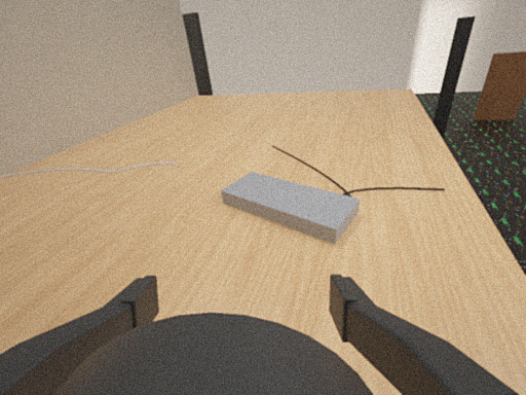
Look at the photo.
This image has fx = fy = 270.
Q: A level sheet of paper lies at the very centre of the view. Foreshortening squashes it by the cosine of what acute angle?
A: 59°
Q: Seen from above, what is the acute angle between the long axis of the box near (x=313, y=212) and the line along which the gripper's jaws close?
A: 37°
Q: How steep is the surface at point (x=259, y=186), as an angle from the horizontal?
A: 0°
